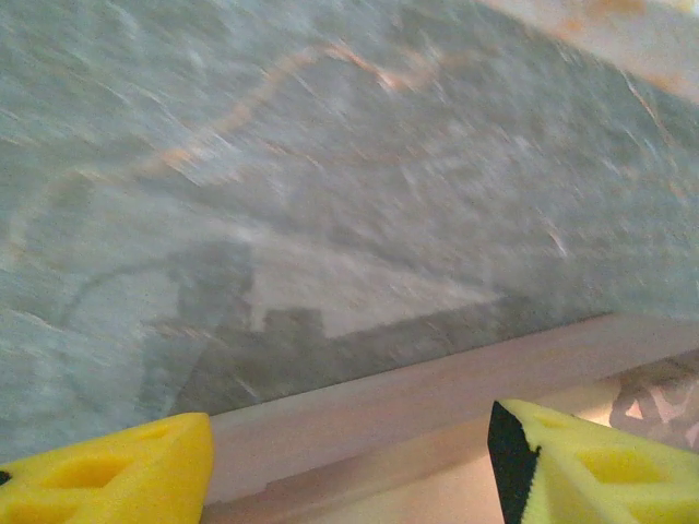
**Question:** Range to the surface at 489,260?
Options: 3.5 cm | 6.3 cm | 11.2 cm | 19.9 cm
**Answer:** 19.9 cm

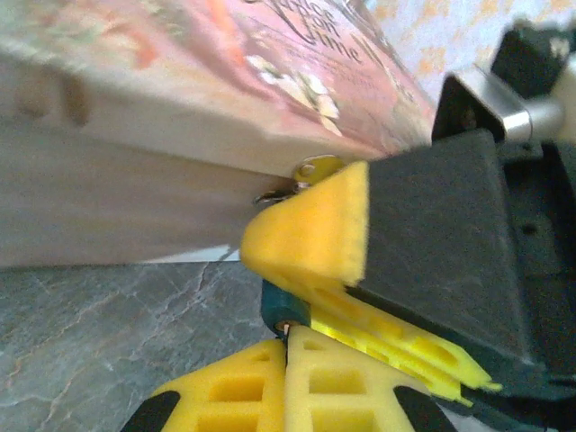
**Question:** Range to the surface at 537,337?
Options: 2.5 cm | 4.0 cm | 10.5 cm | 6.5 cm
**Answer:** 6.5 cm

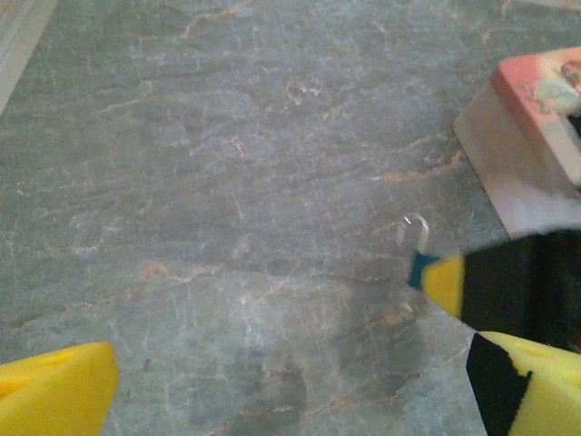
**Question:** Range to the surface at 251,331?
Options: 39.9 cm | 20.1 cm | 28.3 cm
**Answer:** 28.3 cm

